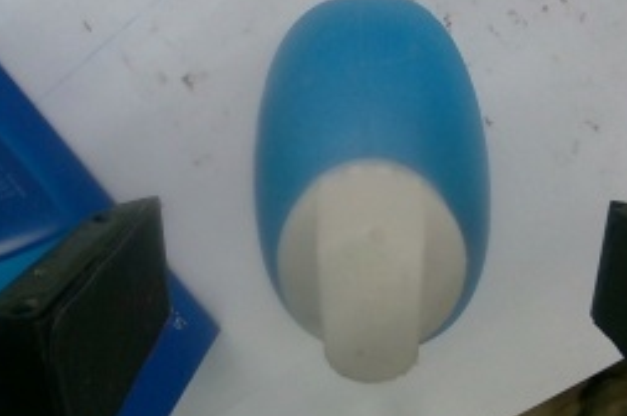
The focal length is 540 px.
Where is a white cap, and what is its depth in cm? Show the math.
Location: (372, 246)
Edge pixels: (303, 197), (434, 329)
Span in the image = sqrt((434 - 303)^2 + (329 - 197)^2) = 186 px
Real span: about 3.1 cm
Depth = focal length * real span / span in the image = 540 * 3.1 / 186 = 9.0 cm
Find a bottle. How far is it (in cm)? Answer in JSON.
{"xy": [372, 182], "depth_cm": 8.9}
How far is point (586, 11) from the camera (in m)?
0.252
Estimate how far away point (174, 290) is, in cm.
28.8
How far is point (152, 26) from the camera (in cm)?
26.6
